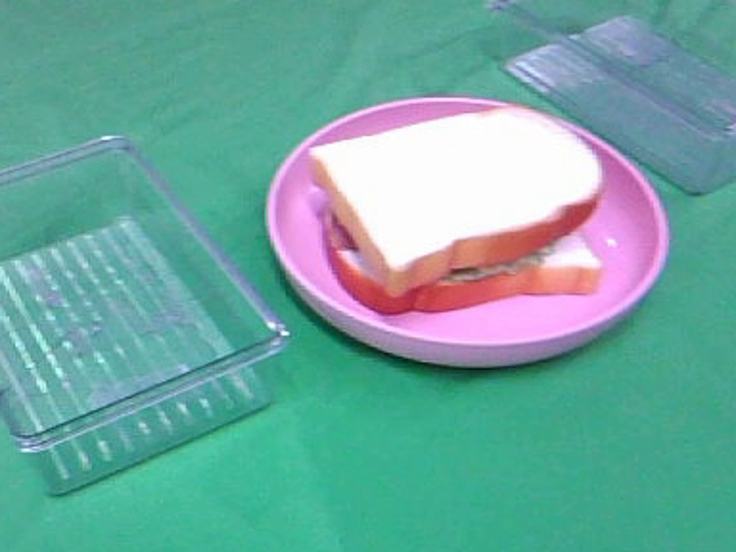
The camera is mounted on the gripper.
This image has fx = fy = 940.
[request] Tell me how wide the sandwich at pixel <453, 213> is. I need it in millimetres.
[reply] ~143 mm
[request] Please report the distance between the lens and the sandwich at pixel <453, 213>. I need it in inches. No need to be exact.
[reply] ~19 in
